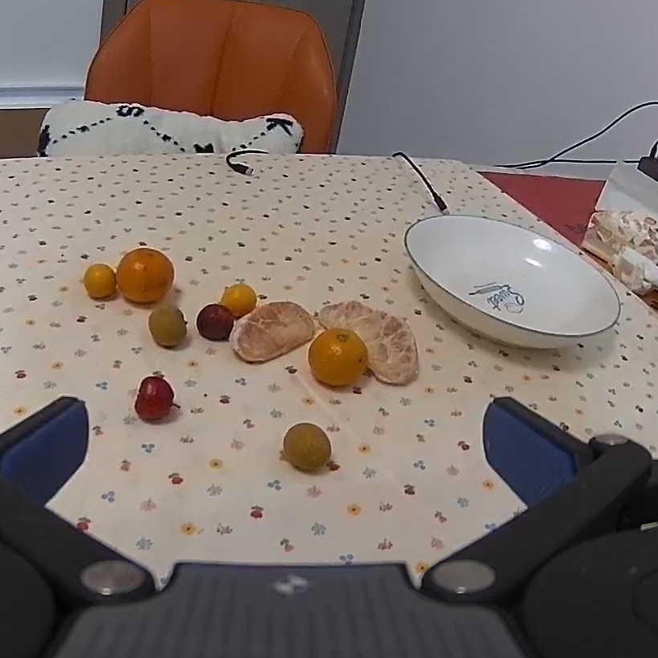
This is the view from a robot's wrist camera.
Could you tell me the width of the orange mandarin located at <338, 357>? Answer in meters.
0.039 meters
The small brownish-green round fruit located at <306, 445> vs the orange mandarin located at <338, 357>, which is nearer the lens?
the small brownish-green round fruit
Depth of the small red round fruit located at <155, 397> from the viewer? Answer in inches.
13.1 inches
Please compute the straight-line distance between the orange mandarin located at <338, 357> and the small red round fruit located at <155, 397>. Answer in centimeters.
12.0 centimeters
